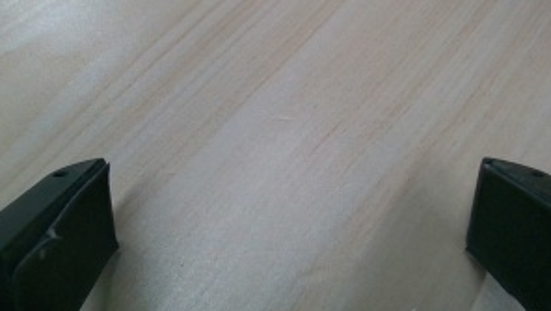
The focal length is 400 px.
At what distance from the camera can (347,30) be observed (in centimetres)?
13.8

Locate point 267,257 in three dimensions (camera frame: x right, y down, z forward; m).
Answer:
(-0.002, 0.026, 0.104)

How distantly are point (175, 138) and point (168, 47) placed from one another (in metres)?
0.036

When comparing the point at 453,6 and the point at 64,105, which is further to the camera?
the point at 453,6

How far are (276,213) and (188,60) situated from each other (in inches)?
2.33

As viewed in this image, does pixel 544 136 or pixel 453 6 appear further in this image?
pixel 453 6

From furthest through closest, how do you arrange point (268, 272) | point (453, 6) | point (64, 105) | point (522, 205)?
point (453, 6) → point (64, 105) → point (268, 272) → point (522, 205)

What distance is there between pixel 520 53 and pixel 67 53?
150 mm

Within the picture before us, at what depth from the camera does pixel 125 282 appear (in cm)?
10.0

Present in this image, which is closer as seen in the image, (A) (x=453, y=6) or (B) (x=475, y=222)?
(B) (x=475, y=222)

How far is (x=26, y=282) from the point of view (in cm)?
5.9

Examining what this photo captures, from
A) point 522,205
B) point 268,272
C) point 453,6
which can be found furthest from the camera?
point 453,6

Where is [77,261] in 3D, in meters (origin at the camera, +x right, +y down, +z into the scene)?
(-0.037, 0.020, 0.073)

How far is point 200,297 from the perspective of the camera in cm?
9.9

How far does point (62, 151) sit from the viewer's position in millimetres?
116

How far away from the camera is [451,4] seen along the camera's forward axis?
0.145m

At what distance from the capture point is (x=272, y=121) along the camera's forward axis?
0.121 m

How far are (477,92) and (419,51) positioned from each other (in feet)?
0.072

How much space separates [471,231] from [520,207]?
0.076 feet

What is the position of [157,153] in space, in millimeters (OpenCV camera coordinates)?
(-35, -1, 116)

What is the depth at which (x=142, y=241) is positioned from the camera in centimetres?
10.4

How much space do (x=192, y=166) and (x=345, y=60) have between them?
60 mm

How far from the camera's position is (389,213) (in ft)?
0.361
